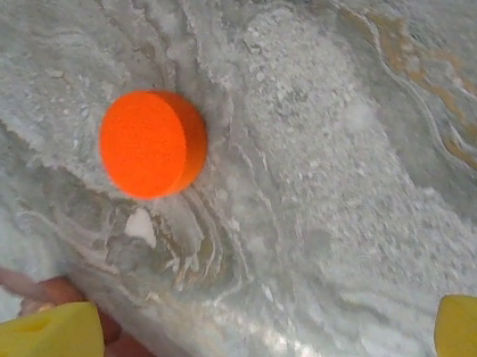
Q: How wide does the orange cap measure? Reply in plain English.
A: Looks like 5 centimetres.
